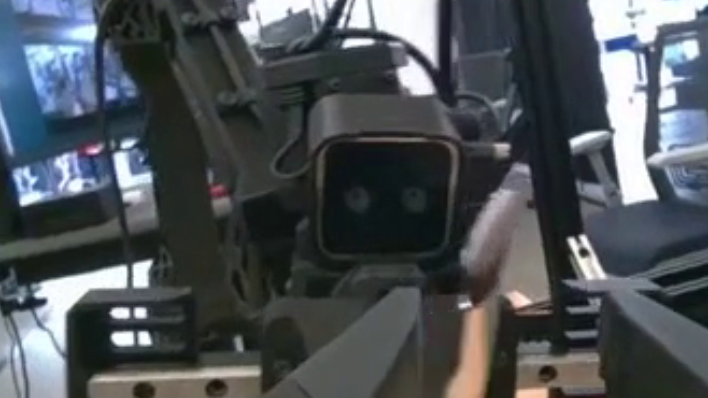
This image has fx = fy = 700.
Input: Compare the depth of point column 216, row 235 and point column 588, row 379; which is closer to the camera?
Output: point column 588, row 379
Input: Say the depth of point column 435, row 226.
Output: 22.7 centimeters
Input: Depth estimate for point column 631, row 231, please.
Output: 193.0 centimeters
